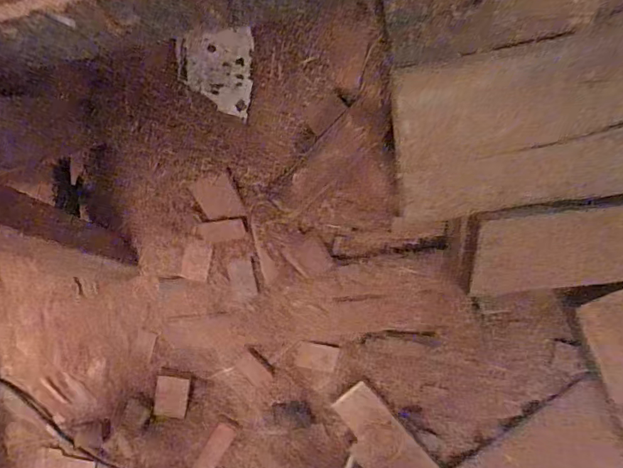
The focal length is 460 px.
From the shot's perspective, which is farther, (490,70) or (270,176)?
(270,176)

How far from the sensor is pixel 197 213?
671 millimetres

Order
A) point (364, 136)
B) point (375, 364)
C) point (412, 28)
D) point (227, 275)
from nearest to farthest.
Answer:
point (412, 28) < point (364, 136) < point (227, 275) < point (375, 364)

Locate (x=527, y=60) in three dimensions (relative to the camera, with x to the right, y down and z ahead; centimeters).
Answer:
(24.7, -19.9, 55.2)

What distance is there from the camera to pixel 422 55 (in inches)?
21.57

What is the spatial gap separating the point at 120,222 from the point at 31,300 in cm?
31.9

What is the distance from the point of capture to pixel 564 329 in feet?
2.475

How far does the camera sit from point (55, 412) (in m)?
0.816

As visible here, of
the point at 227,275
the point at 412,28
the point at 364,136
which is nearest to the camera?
the point at 412,28

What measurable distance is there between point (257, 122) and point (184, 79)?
10.9cm

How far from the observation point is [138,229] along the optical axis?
27.03 inches

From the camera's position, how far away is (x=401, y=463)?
0.774 meters

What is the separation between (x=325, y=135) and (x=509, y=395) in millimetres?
533

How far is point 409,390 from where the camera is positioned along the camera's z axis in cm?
79.4

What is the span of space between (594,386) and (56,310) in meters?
0.949

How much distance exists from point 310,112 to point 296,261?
0.720 ft

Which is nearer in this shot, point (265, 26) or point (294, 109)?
point (265, 26)

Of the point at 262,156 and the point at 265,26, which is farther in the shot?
the point at 262,156

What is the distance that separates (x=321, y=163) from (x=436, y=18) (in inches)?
8.07

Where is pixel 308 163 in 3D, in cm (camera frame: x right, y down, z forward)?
(-0.5, -9.0, 59.0)

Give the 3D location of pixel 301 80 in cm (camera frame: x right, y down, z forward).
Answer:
(-1.3, -19.7, 60.0)

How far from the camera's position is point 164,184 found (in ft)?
2.086

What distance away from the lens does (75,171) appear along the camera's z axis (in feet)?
2.198
